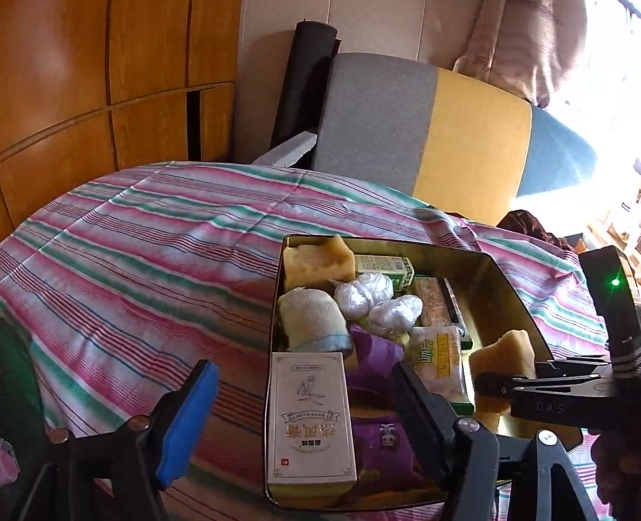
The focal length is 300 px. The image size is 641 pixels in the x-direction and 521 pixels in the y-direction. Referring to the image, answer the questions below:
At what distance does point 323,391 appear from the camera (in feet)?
0.59

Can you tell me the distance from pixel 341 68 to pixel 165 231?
0.88 metres

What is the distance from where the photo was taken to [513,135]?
81.4 centimetres

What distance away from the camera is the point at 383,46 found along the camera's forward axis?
0.98 meters

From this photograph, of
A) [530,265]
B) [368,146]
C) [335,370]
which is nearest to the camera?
[335,370]

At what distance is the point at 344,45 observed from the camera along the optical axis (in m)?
1.00

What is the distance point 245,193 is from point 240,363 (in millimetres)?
350

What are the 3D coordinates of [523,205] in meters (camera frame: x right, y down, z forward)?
(0.753, -0.219, 0.896)

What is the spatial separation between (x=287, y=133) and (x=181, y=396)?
1143 millimetres

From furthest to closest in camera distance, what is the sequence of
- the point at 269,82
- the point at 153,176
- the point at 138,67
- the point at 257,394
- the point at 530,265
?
the point at 269,82, the point at 138,67, the point at 153,176, the point at 530,265, the point at 257,394

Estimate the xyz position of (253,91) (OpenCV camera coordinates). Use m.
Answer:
(-0.299, -0.806, 1.210)

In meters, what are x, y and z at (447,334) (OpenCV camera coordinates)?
(0.118, 0.066, 0.251)

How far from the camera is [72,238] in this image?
0.36 m

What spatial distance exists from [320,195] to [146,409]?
0.44 meters

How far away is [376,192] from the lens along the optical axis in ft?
1.81

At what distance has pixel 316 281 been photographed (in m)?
0.29

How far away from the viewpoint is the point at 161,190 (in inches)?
20.10

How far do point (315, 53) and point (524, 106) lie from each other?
0.81 meters

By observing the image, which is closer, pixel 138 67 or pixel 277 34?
pixel 138 67

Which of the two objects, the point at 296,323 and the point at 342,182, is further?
the point at 342,182

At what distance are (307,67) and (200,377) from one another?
3.872 feet

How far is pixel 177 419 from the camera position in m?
0.07

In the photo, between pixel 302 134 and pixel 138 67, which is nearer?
pixel 138 67
